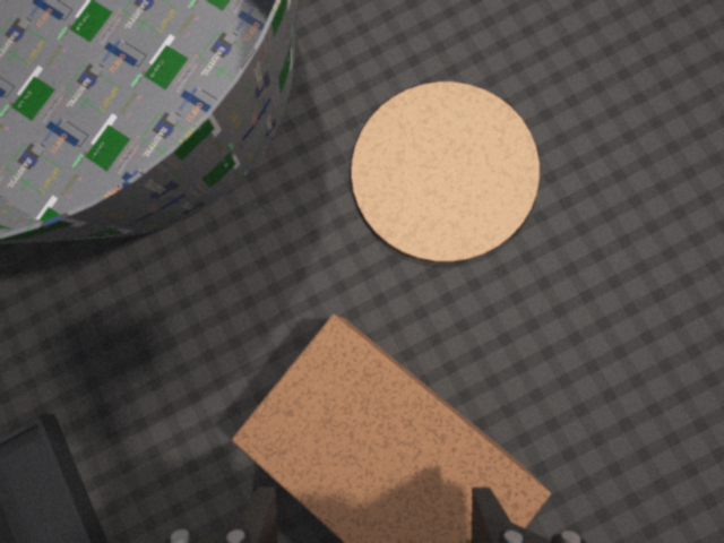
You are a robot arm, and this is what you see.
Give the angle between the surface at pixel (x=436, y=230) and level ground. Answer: 0°
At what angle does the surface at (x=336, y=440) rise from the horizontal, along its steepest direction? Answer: 0°
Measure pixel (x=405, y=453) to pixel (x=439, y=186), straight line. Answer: 12.6 cm
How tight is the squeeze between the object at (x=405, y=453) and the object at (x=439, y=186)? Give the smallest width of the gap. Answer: 4.3 cm
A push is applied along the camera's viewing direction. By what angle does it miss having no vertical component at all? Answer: 81°
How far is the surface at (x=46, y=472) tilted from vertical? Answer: 90°
